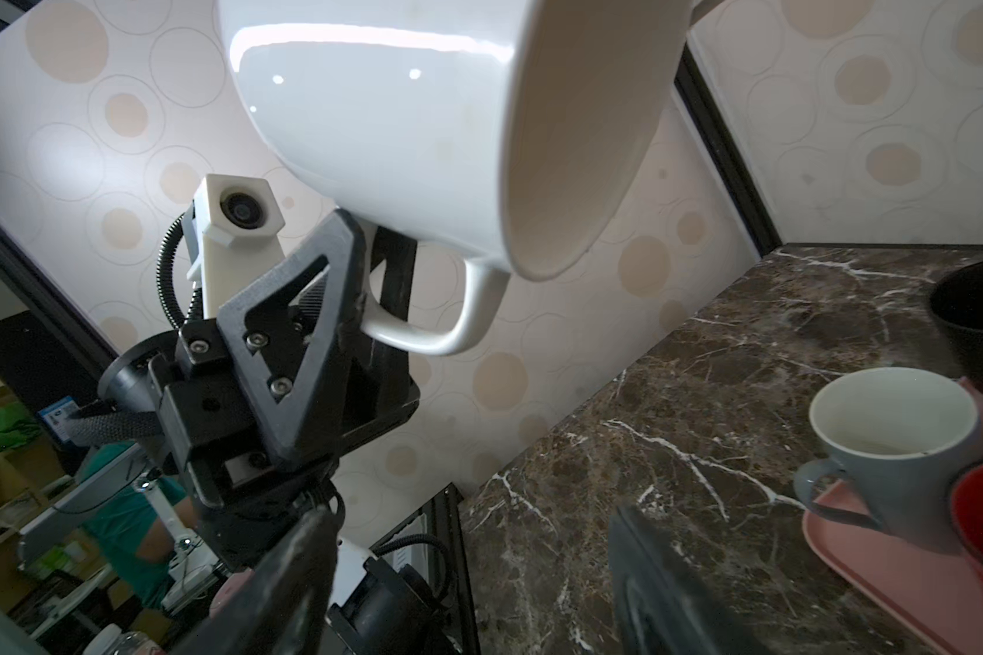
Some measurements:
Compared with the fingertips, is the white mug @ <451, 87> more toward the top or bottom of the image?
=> top
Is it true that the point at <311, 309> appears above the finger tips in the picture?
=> yes
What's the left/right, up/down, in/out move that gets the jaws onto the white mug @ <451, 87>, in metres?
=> left: 0.004 m, up: 0.088 m, forward: 0.008 m
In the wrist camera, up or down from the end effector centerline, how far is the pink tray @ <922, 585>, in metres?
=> down: 0.192 m
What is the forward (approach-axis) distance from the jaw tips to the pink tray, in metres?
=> 0.098 m
